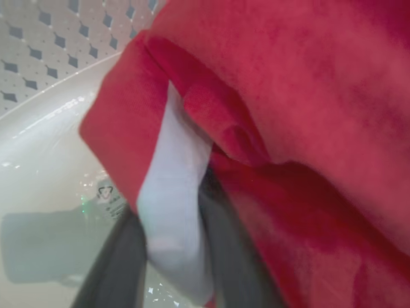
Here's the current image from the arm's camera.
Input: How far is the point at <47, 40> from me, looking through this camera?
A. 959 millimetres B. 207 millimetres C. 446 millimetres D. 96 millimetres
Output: D. 96 millimetres
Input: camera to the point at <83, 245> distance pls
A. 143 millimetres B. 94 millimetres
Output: A. 143 millimetres
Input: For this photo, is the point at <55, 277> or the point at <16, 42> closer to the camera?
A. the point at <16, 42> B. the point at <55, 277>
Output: A. the point at <16, 42>
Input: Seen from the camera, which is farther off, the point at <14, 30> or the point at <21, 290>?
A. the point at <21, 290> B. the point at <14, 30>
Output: A. the point at <21, 290>
